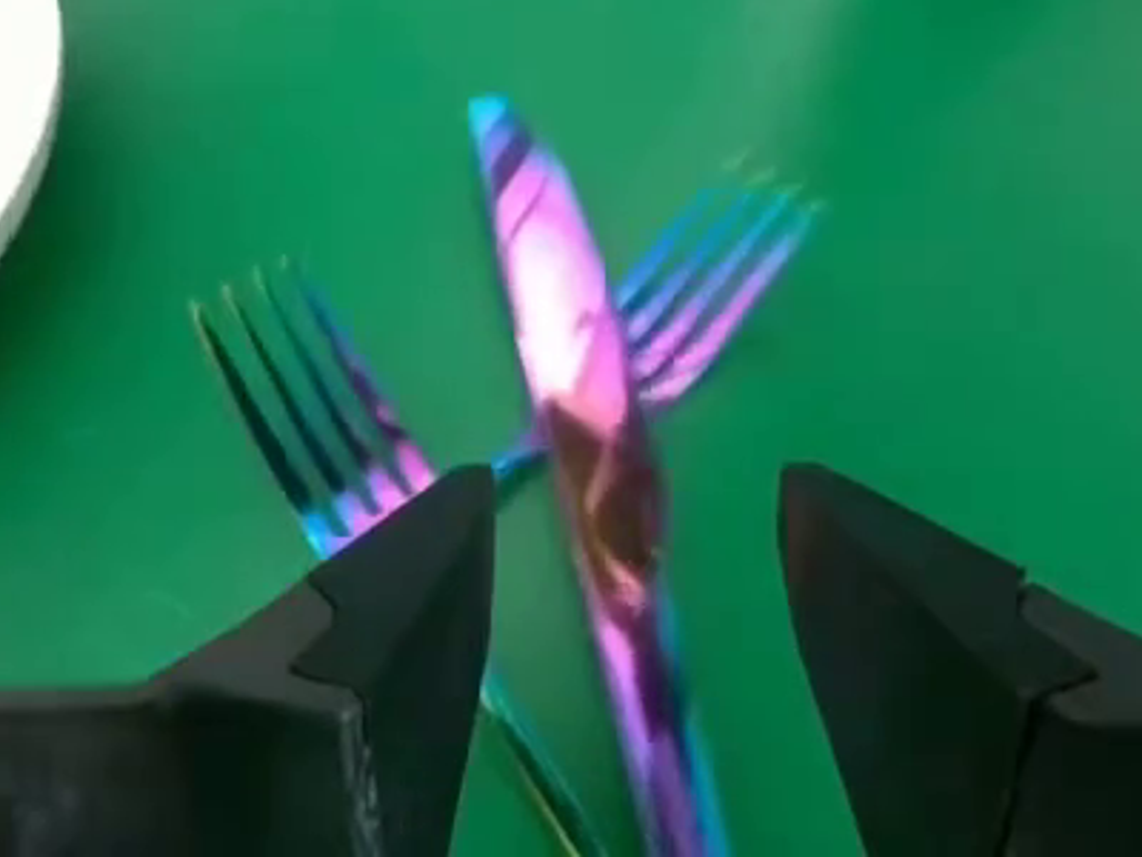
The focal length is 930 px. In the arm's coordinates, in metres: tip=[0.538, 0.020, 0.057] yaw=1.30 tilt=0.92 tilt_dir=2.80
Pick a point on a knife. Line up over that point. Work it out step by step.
Knife: pixel (575, 401)
Where the gripper would land: (605, 633)
Error right in the picture ≈ -0.005 m
Error up in the picture ≈ 0.042 m
Picture right, in the arm's axes = (cos(yaw), sin(yaw)) = (cos(1.30), sin(1.30)) = (0.267, 0.964)
Picture up, in the arm's axes = (-sin(yaw), cos(yaw)) = (-0.964, 0.267)
Move = error right × picture right + error up × picture up = -0.005 × (0.267, 0.964) + 0.042 × (-0.964, 0.267) = (-0.042, 0.006) m
New position = tip + move = (0.538, 0.020) + (-0.042, 0.006) = (0.496, 0.026) m
Distance to move = √((-0.042)² + 0.006²) = 0.042 m
Already lined up (within 0.02 m)? 0.042 ≥ 0.02, so no
